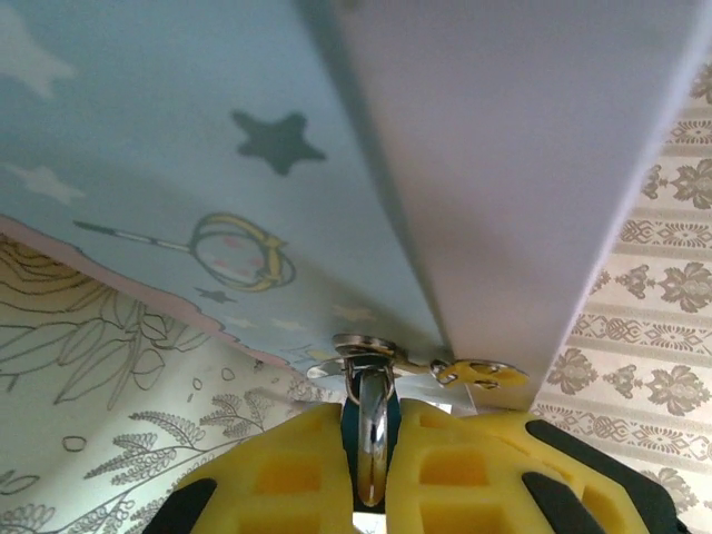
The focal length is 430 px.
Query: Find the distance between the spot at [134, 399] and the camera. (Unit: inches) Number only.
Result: 3.9
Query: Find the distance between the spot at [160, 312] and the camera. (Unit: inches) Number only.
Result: 4.1
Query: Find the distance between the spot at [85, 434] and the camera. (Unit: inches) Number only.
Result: 3.4
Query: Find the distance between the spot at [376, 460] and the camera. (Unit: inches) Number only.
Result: 2.7
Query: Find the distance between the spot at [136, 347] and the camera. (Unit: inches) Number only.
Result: 3.8
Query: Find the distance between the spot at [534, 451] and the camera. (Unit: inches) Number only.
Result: 4.1
